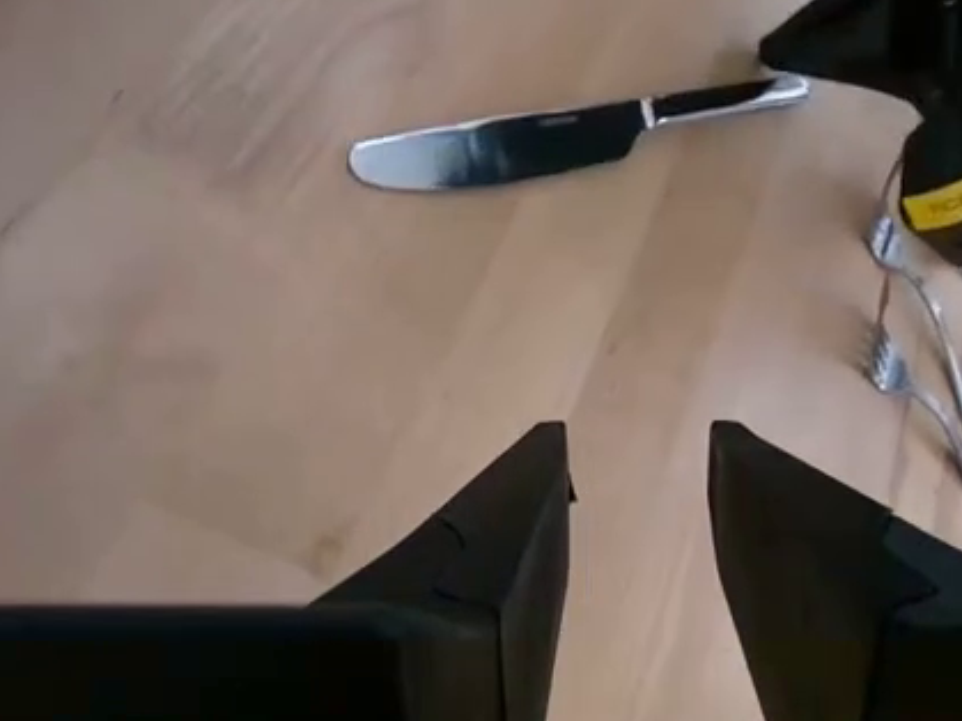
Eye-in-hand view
Prompt: How much lateral travel brings the tool tip in line with the knife at (513, 148)?
[A] left: 1.1 inches
[B] right: 1.1 inches
Response: A

Prompt: From the hand camera, give the knife at (513, 148)'s vertical offset from the gripper centerline.
[A] up: 1.2 inches
[B] down: 1.2 inches
Response: A

Prompt: How far should I advance the hand so its fingertips are level with the knife at (513, 148)?
[A] 2.3 inches
[B] 3.5 inches
[C] 1.5 inches
[D] 5.2 inches
Response: D

